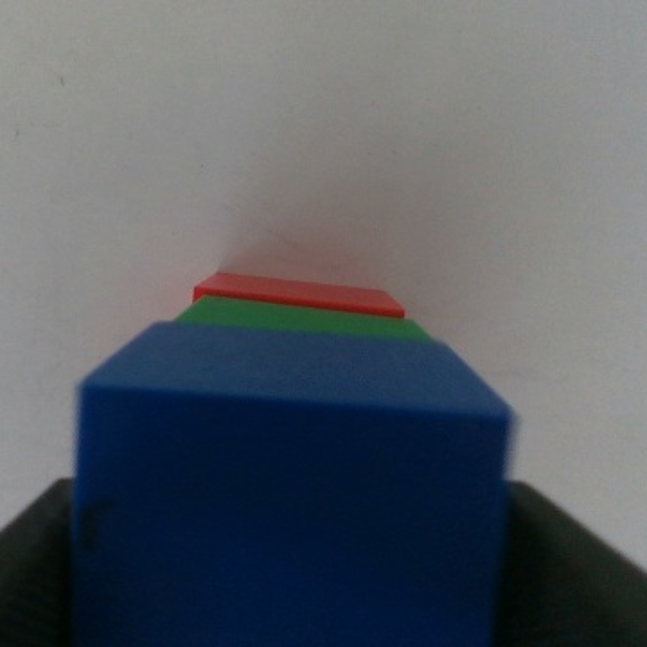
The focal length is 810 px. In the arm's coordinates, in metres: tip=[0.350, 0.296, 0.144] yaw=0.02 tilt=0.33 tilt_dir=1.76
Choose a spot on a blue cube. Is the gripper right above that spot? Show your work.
Blue cube: at (295, 486)
Going straight down, the gripper lands at: (279, 546)
Gap right in the picture ≈ 0.002 m
Gap up in the picture ≈ 0.014 m
Picture right, in the arm's axes = (cos(yaw), sin(yaw)) = (cos(0.02), sin(0.02)) = (1.000, 0.020)
Picture up, in the arm's axes = (-sin(yaw), cos(yaw)) = (-0.020, 1.000)
Move = gap right × picture right + gap up × picture up = 0.002 × (1.000, 0.020) + 0.014 × (-0.020, 1.000) = (0.002, 0.014) m
New position = tip + move = (0.350, 0.296) + (0.002, 0.014) = (0.352, 0.310) m
Length of the move = √(0.002² + 0.014²) = 0.014 m
Lined up (within 0.02 m)? 0.014 < 0.02, so yes
